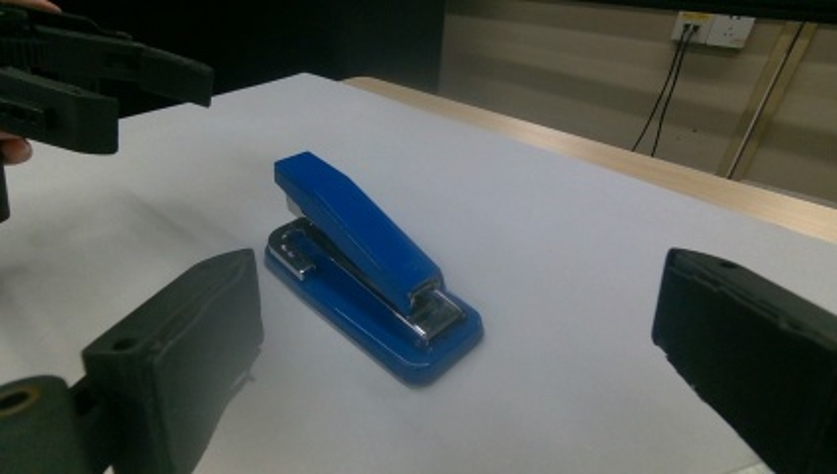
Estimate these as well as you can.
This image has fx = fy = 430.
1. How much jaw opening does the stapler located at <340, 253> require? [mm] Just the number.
57
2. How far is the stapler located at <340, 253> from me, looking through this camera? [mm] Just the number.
221
